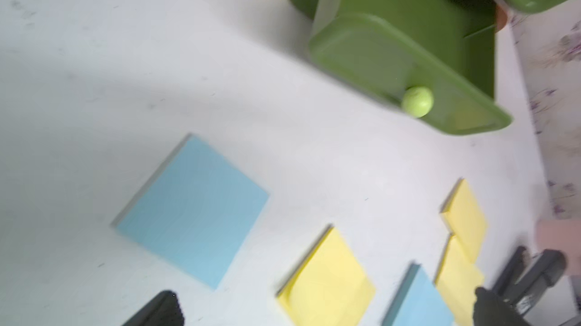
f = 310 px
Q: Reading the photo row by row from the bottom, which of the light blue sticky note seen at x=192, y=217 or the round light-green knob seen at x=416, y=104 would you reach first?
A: the light blue sticky note
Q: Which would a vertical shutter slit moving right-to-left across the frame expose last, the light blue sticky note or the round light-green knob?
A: the light blue sticky note
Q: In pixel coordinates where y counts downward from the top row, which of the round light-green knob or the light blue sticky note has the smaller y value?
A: the round light-green knob
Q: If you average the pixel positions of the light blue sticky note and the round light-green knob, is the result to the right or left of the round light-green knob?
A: left
